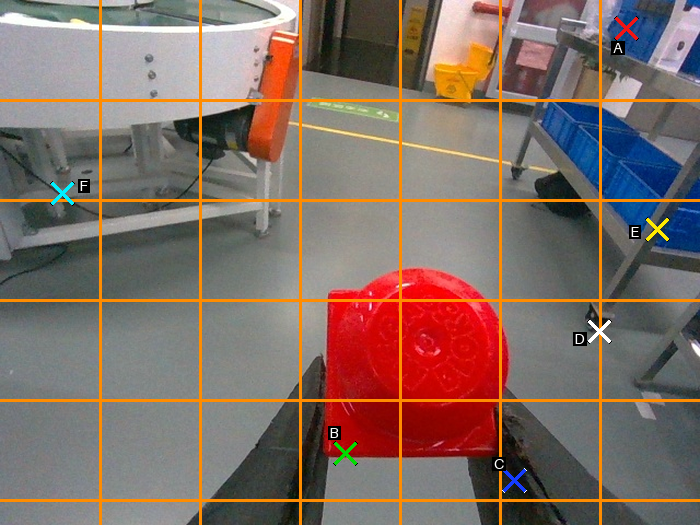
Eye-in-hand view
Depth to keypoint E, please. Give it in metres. 1.41m
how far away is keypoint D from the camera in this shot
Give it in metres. 1.68m
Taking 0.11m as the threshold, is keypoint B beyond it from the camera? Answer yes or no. no
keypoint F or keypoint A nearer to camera keypoint F
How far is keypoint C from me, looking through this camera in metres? 0.07m
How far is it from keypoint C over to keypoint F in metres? 2.02m
